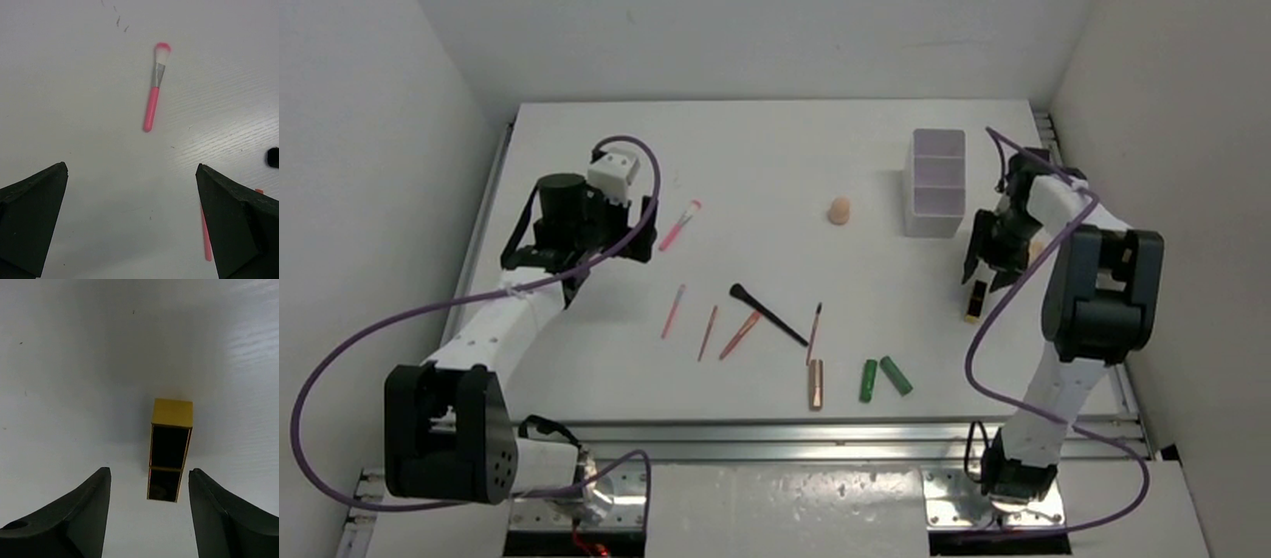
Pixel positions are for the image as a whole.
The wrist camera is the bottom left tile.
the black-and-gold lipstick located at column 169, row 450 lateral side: Right.
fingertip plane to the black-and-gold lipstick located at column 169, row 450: 14 millimetres.
